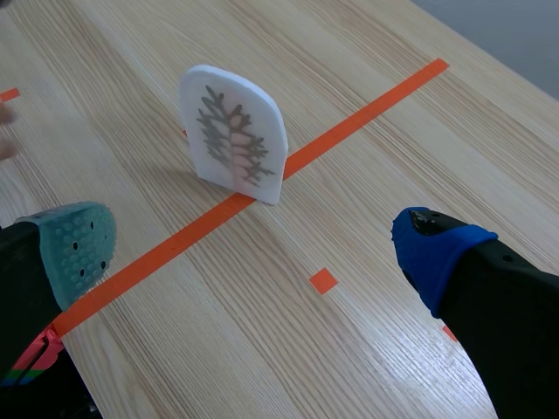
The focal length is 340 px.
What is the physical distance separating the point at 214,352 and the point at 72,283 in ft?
0.740

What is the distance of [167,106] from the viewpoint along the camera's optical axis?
1.308 ft

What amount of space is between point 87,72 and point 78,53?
0.037m

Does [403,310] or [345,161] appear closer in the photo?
[403,310]

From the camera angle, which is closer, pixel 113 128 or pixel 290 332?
pixel 290 332

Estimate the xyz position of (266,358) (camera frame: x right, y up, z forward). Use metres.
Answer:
(-0.015, -0.128, 0.289)

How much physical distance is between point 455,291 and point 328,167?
294mm

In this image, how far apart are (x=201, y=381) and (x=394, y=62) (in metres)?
0.432

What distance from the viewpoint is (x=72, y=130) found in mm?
378

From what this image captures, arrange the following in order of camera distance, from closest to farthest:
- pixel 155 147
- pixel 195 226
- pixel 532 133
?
pixel 195 226 → pixel 155 147 → pixel 532 133

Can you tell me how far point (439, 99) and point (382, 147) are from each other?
114mm

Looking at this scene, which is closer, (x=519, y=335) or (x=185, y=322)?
(x=519, y=335)

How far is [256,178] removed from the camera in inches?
12.51

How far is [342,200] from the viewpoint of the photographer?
358 millimetres

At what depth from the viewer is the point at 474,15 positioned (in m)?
0.753

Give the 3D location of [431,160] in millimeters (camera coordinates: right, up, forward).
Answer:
(166, 54, 386)

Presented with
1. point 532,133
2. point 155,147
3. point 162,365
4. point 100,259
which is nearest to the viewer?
point 100,259

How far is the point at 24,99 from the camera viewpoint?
1.292 ft

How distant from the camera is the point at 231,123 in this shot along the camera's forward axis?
0.861 ft

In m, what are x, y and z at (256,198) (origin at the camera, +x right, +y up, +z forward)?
(-0.029, 0.009, 0.352)

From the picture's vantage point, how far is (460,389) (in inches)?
11.31

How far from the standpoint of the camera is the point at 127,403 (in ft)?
0.882

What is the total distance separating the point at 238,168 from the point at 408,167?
19.2cm
